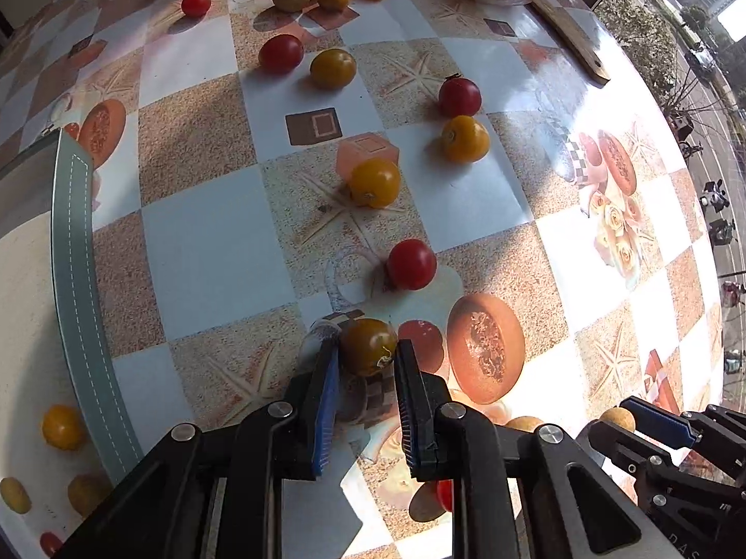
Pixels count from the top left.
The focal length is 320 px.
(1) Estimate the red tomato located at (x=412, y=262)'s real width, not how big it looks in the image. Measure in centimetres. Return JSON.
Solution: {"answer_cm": 2.0}
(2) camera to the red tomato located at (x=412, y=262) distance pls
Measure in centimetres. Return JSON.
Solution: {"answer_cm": 12.5}
